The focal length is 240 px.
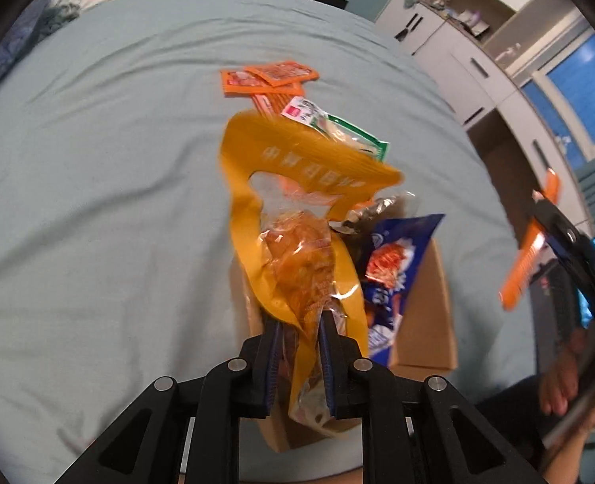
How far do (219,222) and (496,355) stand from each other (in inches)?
19.61

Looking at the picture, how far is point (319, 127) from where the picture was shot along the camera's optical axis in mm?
279

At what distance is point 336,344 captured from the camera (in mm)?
82

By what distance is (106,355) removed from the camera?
14.2cm

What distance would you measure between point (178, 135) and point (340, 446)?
37.0cm

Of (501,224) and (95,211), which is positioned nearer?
(95,211)

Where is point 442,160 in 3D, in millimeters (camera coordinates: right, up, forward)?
(282, 163, 403)

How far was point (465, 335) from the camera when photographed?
0.284 m

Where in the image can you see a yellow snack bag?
(300, 204)

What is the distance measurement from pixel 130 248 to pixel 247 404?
0.185 metres

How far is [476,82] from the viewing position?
787mm

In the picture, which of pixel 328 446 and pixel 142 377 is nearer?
pixel 142 377

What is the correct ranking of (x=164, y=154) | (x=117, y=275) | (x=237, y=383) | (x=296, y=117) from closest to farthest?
(x=237, y=383) → (x=117, y=275) → (x=164, y=154) → (x=296, y=117)

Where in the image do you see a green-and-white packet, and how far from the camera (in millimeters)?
(339,127), 298 millimeters

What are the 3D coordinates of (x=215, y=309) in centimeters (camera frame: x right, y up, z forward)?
(-6.8, -5.6, 19.2)

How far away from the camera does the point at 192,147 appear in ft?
0.767

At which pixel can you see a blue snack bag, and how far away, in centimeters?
(388, 269), 16.5 centimeters

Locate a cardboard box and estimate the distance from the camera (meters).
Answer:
(427,300), 0.177 meters

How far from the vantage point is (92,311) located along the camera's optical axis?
0.150 m

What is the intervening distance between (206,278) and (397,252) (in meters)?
0.155

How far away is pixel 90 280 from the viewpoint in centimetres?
15.7
